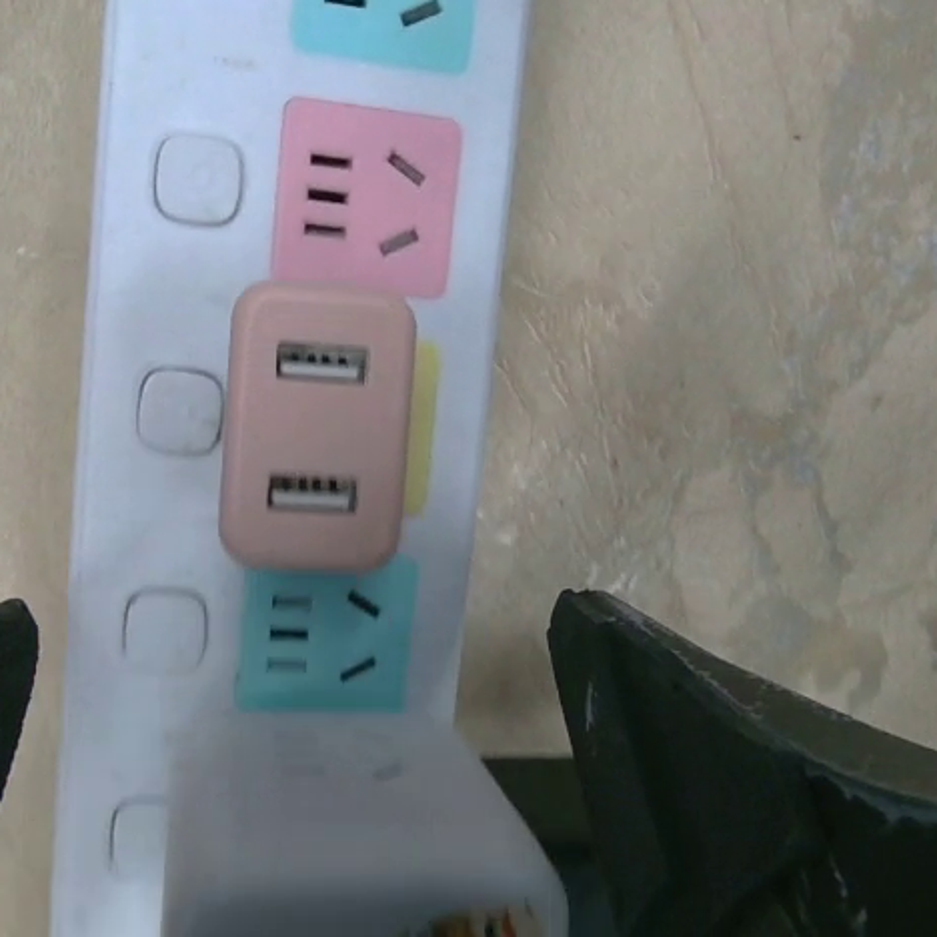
Question: right or left: to end up in the horizontal centre of the frame, which way does the pink USB plug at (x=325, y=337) move?
Answer: right

Question: Quick one: left or right to back the gripper off from the socket strip?
Answer: right

Question: With respect to the socket strip, does the pink USB plug appear down or up in the frame?
Answer: down

